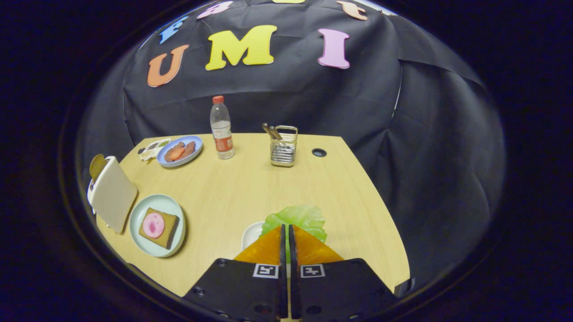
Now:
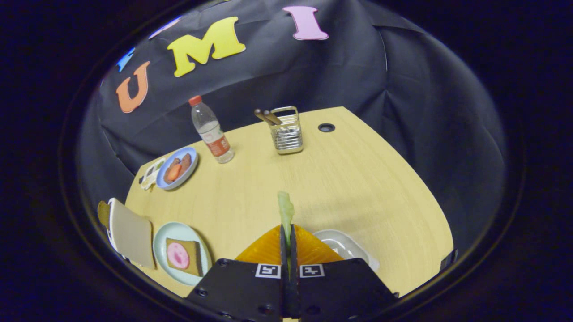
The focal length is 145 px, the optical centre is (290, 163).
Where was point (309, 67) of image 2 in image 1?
[323, 94]
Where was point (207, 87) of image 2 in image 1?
[229, 88]
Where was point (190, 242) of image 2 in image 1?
[172, 216]
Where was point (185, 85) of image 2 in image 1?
[211, 80]
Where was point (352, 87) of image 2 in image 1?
[356, 120]
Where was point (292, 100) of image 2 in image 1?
[297, 121]
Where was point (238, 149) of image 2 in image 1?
[239, 151]
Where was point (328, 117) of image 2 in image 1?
[323, 143]
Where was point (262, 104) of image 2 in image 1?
[270, 118]
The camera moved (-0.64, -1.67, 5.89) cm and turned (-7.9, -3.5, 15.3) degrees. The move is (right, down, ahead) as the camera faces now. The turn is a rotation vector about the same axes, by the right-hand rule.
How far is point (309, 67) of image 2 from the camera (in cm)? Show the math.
Match in image 1: (323, 94)
Lens distortion: too large to triangulate
Depth: about 50.8 cm
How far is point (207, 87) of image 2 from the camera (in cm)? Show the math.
Match in image 1: (229, 88)
Lens distortion: too large to triangulate
Depth: about 47.7 cm
